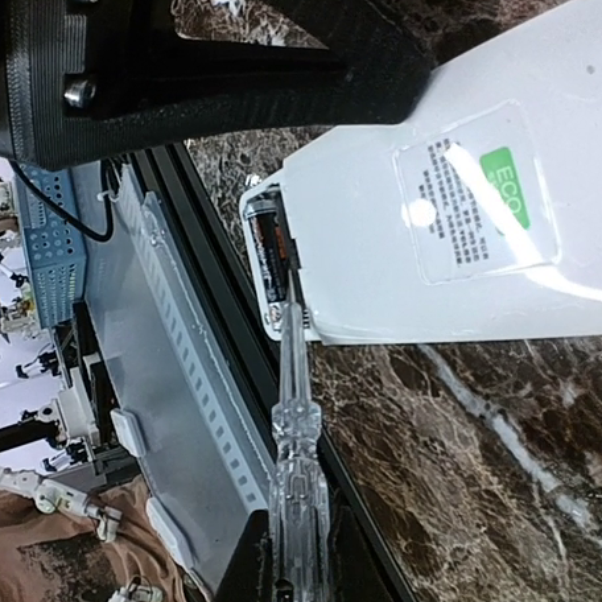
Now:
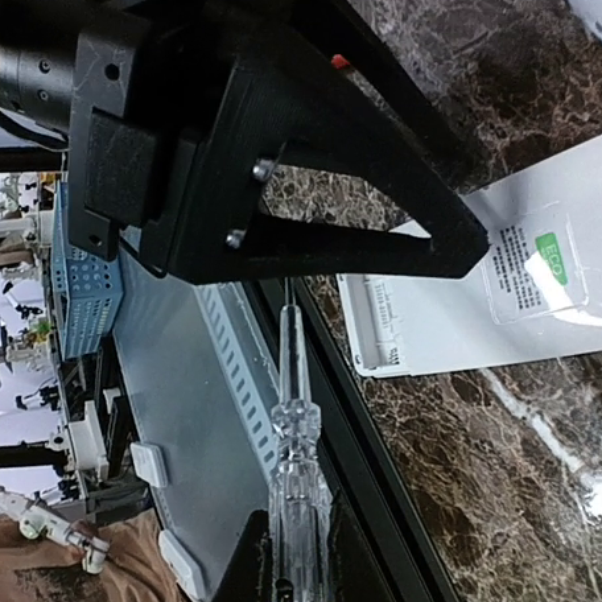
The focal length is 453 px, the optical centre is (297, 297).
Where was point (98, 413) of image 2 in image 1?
[83, 380]
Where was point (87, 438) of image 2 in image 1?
[75, 406]
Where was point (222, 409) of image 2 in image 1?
[175, 378]
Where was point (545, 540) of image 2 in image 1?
[513, 564]
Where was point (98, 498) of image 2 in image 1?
[104, 459]
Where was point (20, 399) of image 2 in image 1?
[20, 368]
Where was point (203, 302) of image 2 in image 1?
[145, 264]
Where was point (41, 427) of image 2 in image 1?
[44, 394]
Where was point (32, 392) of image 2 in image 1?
[31, 360]
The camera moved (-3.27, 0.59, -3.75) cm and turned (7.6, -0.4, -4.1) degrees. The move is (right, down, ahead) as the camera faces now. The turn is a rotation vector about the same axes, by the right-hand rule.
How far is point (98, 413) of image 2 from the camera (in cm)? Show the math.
Match in image 1: (83, 380)
Lens distortion: too large to triangulate
Estimated depth ≈ 86.2 cm
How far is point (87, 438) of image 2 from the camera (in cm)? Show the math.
Match in image 1: (75, 406)
Lens distortion: too large to triangulate
Estimated depth ≈ 85.0 cm
